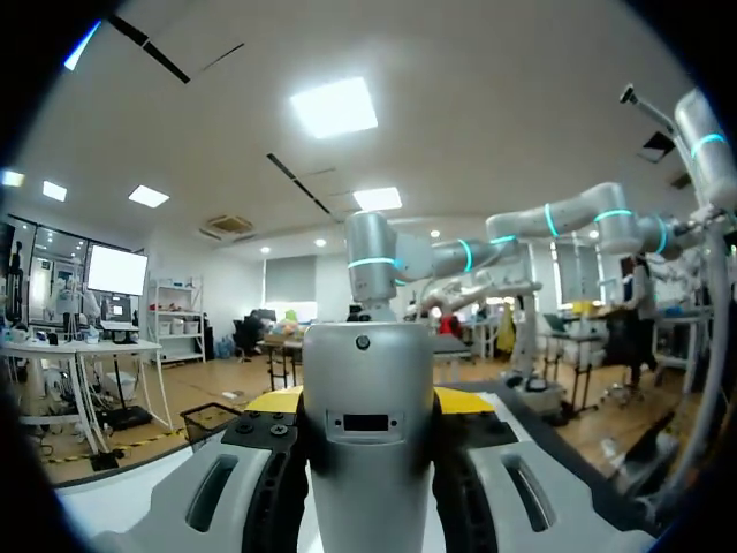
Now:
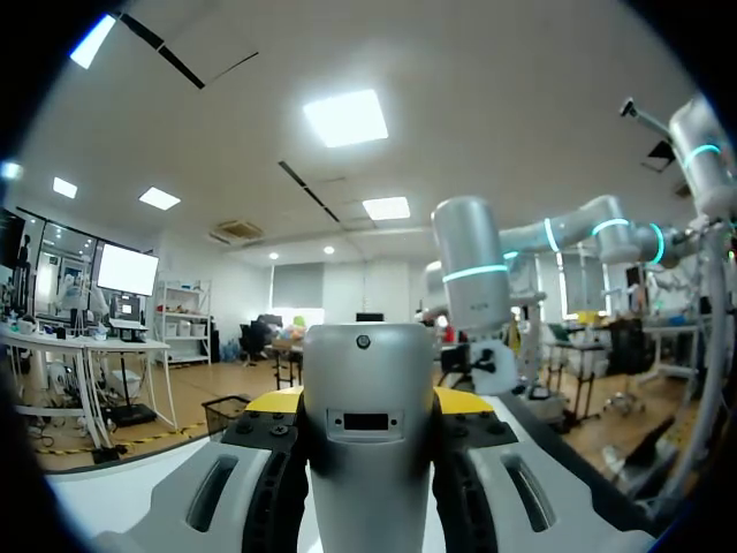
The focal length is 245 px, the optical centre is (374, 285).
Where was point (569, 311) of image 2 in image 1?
[564, 301]
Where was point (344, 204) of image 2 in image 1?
[335, 196]
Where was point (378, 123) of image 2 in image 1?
[368, 113]
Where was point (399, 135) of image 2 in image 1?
[389, 126]
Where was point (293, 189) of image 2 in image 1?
[282, 182]
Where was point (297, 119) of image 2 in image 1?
[285, 111]
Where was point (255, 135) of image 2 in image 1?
[242, 128]
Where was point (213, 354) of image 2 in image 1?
[207, 351]
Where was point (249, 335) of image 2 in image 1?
[242, 331]
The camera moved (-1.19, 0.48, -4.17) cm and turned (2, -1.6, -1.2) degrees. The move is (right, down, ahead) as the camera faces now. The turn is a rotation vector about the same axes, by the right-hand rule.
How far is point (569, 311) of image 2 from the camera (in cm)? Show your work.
In image 1: (564, 301)
Lens distortion: too large to triangulate
Depth by eye: about 421.5 cm
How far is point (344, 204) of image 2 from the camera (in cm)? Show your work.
In image 1: (335, 196)
Lens distortion: small
Corrected for the turn = (335, 196) rotated by (-2, 1.6, 1.2) degrees = (344, 205)
Shift in y = 205 - 204 = 1 px, too small to triangulate
Depth by eye: about 336.3 cm
